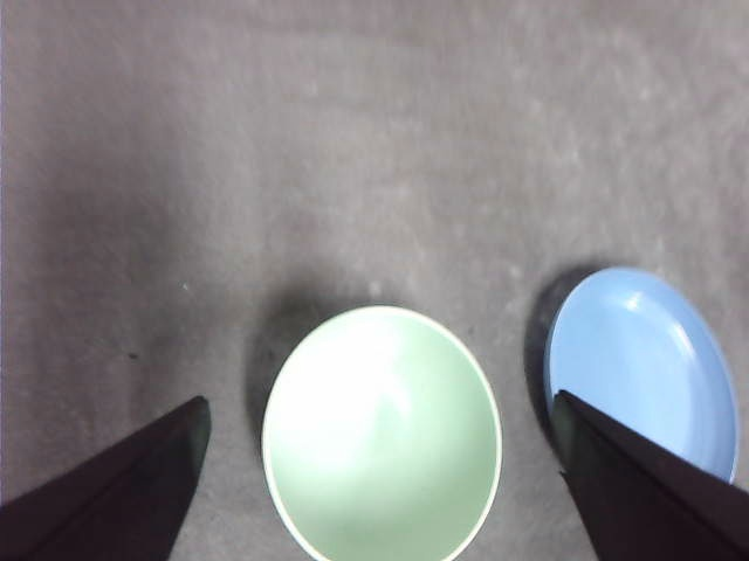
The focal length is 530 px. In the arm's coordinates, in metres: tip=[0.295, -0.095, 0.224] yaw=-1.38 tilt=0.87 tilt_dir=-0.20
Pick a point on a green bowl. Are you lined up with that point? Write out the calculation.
Green bowl: at (382, 434)
Where the gripper would land if lowered vertically: (234, 474)
Error right in the picture ≈ 0.088 m
Error up in the picture ≈ 0.026 m
Picture right, in the arm's axes = (cos(yaw), sin(yaw)) = (cos(-1.38), sin(-1.38)) = (0.190, -0.982)
Picture up, in the arm's axes = (-sin(yaw), cos(yaw)) = (0.982, 0.190)
Move = error right × picture right + error up × picture up = 0.088 × (0.190, -0.982) + 0.026 × (0.982, 0.190) = (0.042, -0.081) m
New position = tip + move = (0.295, -0.095) + (0.042, -0.081) = (0.337, -0.176) m
Distance to move = √(0.042² + (-0.081)²) = 0.091 m
Lined up (within 0.02 m)? 0.091 ≥ 0.02, so no
